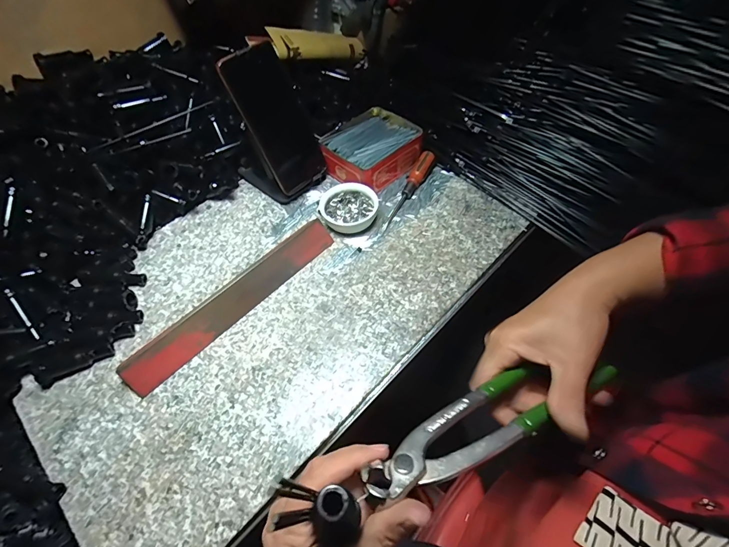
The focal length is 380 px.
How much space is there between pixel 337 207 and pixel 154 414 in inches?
12.05

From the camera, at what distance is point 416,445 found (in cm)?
22.3

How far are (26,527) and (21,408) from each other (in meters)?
0.114

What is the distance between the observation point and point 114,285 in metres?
0.429

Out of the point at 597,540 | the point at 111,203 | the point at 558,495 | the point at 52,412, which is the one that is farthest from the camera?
the point at 111,203

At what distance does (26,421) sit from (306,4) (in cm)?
72.8

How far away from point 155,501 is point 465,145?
53.7cm

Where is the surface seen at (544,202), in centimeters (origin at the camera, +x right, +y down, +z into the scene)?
(23.3, -9.1, 48.8)

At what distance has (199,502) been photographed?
0.309 metres

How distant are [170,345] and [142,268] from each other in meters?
0.143

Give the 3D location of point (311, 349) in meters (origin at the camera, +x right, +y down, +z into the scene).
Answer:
(-0.054, 0.078, 0.387)

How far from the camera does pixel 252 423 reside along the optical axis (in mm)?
345

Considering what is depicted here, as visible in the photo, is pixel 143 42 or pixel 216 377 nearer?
pixel 216 377

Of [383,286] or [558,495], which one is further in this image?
[383,286]

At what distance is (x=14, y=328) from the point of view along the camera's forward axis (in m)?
0.380

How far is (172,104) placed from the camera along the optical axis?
519 millimetres

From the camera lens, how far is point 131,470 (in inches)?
12.83

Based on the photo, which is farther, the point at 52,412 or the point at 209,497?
the point at 52,412

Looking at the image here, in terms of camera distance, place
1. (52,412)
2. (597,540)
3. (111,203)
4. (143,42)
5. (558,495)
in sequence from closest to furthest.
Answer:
(597,540)
(558,495)
(52,412)
(111,203)
(143,42)

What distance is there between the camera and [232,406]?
355mm

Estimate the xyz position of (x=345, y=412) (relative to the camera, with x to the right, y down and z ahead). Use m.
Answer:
(-0.017, 0.127, 0.347)

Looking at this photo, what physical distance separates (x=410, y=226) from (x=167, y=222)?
1.069ft

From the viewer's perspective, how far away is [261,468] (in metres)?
0.322
